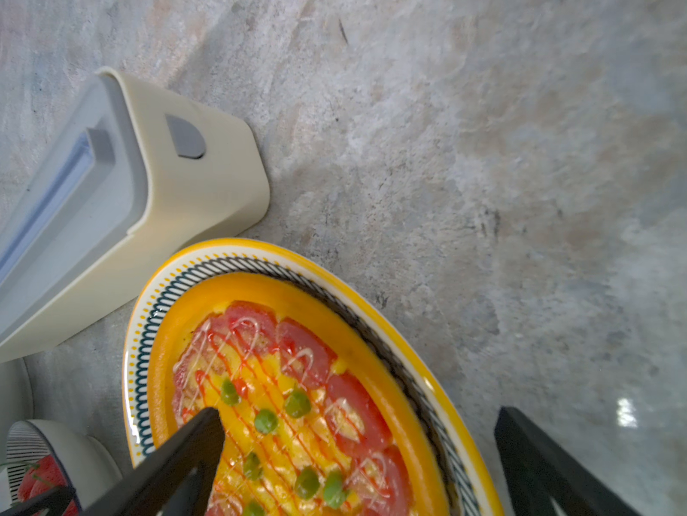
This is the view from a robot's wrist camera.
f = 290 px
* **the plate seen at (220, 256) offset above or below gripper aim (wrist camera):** up 35mm
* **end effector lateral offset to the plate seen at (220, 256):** left 60mm
